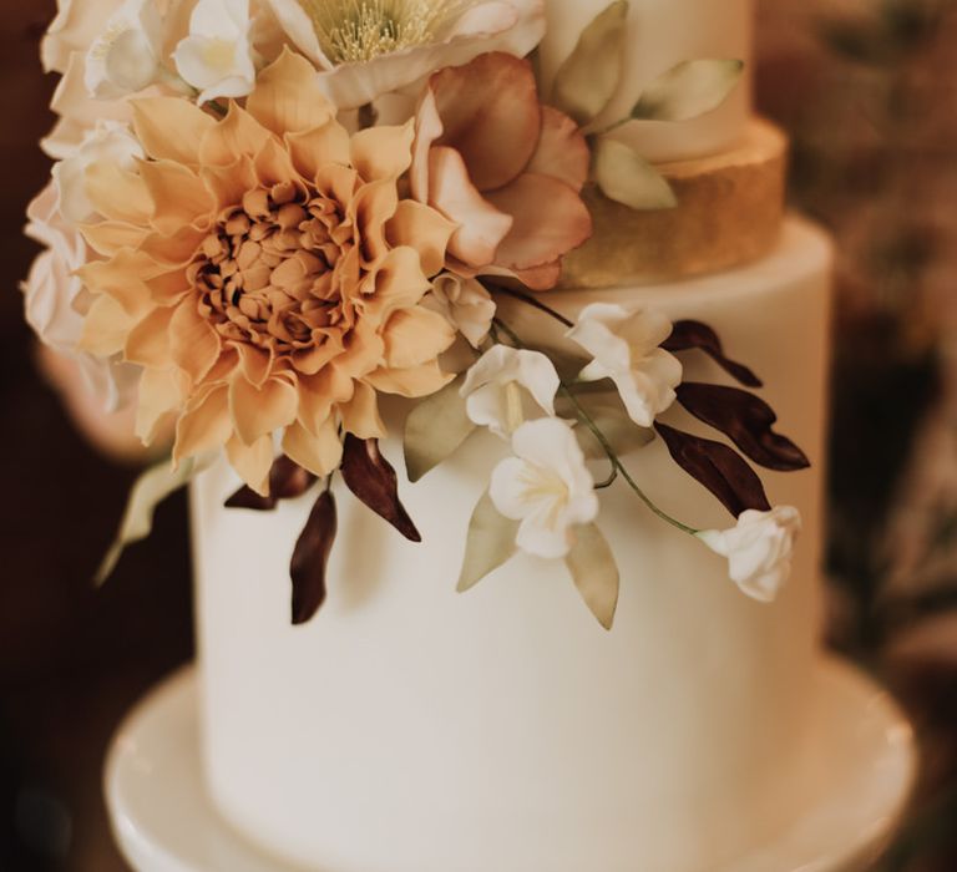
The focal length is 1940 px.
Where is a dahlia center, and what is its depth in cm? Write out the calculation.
Pixel: (273, 269)
Edges: (239, 340), (310, 191)
Span in pixels = sqrt((310 - 239)**2 + (340 - 191)**2) = 165 px
Physical span ~ 4.8 cm
Distance = focal length * physical span / span in pixels = 1940 * 4.8 / 165 = 56.4 cm
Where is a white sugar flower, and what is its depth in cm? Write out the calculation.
Pixel: (545, 487)
Edges: (541, 419), (550, 557)
Span in pixels = sqrt((550 - 541)**2 + (557 - 419)**2) = 138 px
Physical span ~ 4.0 cm
Distance = focal length * physical span / span in pixels = 1940 * 4.0 / 138 = 56.2 cm
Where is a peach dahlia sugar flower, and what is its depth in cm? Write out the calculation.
Pixel: (264, 273)
Edges: (231, 105), (320, 475)
Span in pixels = sqrt((320 - 231)**2 + (475 - 105)**2) = 381 px
Physical span ~ 11.0 cm
Distance = focal length * physical span / span in pixels = 1940 * 11.0 / 381 = 56.0 cm
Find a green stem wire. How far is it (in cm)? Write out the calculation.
Pixel: (604, 444)
Edges: (497, 319), (689, 533)
Span in pixels = sqrt((689 - 497)**2 + (533 - 319)**2) = 288 px
Physical span ~ 8.5 cm
Distance = focal length * physical span / span in pixels = 1940 * 8.5 / 288 = 57.3 cm
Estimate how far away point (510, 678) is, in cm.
62.7
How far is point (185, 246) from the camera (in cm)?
56.6
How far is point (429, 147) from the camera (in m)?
0.551
